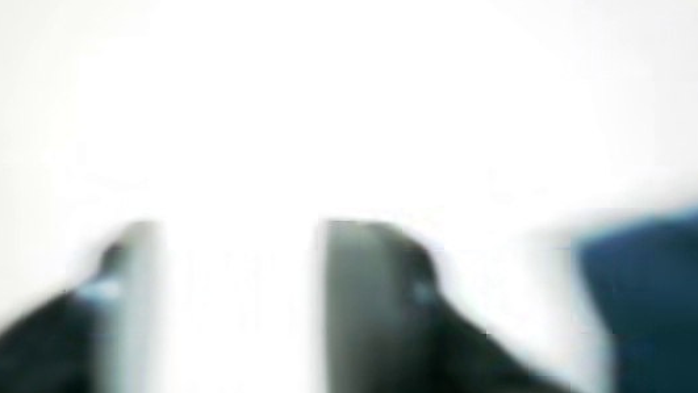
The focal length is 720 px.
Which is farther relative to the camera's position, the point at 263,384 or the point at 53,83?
the point at 53,83

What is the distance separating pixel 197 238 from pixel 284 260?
0.036 m

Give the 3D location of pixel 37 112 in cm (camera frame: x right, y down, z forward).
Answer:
(-14.3, -3.9, 32.1)

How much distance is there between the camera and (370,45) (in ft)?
1.052

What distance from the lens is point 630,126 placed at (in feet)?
0.919

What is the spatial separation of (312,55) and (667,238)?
157 millimetres

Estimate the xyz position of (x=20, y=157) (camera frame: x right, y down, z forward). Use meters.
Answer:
(-0.146, -0.018, 0.307)

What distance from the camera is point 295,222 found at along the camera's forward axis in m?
0.270

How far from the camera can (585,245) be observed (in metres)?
0.254

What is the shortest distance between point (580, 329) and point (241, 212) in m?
0.127

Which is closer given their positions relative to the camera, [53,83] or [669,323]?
[669,323]

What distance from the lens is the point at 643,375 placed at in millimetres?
231

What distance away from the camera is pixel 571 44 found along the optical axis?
30.7 cm

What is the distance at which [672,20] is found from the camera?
0.308 meters

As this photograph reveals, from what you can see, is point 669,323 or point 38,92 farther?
point 38,92

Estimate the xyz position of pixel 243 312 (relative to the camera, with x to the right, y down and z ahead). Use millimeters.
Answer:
(-38, 41, 250)

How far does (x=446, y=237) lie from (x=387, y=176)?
0.035 metres

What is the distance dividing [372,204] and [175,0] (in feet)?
0.516

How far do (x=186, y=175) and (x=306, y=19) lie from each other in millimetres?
95

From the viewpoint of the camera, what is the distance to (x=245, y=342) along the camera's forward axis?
0.243m

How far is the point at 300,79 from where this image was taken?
12.31 inches
